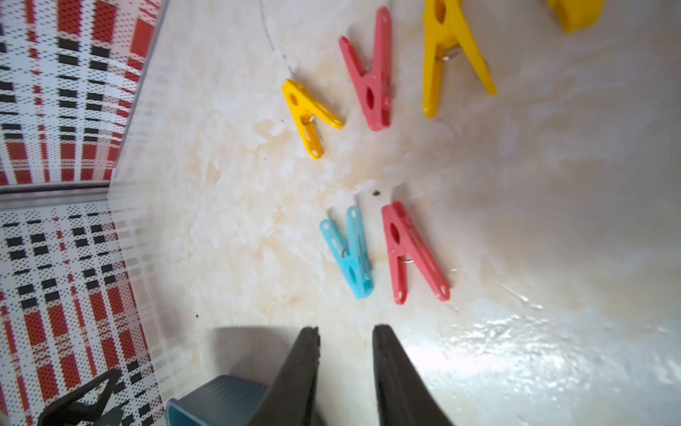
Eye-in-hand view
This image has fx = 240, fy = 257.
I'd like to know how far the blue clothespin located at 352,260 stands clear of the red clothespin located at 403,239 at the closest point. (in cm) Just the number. 1.9
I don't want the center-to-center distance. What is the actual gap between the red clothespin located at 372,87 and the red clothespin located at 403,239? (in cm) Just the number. 3.9
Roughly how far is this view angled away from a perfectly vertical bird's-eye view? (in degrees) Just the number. 39
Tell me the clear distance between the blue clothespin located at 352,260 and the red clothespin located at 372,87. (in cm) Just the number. 4.7
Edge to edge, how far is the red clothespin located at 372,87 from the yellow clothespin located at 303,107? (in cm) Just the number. 2.2
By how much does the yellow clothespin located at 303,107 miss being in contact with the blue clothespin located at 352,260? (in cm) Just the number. 4.0
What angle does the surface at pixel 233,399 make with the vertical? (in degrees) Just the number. 10
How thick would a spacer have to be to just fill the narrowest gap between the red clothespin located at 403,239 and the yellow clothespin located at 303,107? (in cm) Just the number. 5.7
